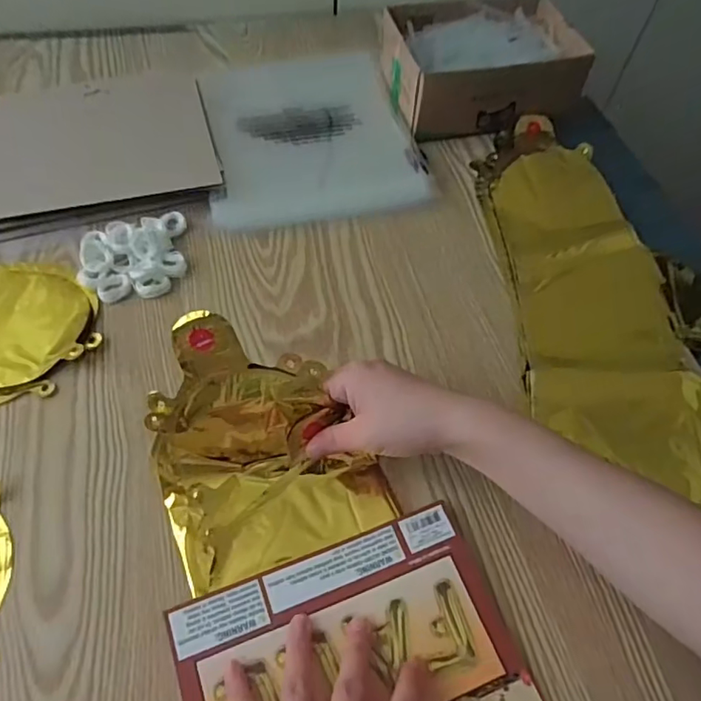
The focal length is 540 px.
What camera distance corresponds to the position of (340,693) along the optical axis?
0.281 metres

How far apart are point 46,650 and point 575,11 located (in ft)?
3.332

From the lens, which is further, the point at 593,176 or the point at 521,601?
the point at 593,176

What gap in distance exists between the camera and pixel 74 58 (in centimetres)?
63.6

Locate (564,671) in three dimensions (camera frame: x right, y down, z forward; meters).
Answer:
(0.130, 0.195, 0.319)

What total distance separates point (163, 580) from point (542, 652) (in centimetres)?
24.0

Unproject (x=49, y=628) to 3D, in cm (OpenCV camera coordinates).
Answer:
(-18.3, 16.9, 31.6)

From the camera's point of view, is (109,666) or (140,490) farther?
(140,490)

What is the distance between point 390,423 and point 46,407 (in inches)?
10.13

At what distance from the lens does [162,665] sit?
1.008 feet

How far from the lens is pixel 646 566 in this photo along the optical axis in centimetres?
29.0

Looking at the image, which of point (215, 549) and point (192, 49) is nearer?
point (215, 549)

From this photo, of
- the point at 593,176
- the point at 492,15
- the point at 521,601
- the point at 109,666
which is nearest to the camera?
the point at 109,666

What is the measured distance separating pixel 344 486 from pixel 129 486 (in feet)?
0.489

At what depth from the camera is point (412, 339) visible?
1.479 ft

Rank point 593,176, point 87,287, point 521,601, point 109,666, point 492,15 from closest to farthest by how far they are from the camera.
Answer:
point 109,666, point 521,601, point 87,287, point 593,176, point 492,15

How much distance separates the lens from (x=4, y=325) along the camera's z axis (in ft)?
1.398

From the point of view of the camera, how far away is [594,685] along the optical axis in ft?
1.038

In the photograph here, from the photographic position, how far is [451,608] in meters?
0.330

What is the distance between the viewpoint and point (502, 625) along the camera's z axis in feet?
1.080

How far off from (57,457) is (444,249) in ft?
1.189

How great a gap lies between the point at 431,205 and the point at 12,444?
0.410m

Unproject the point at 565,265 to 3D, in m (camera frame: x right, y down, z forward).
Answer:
(0.191, -0.074, 0.494)
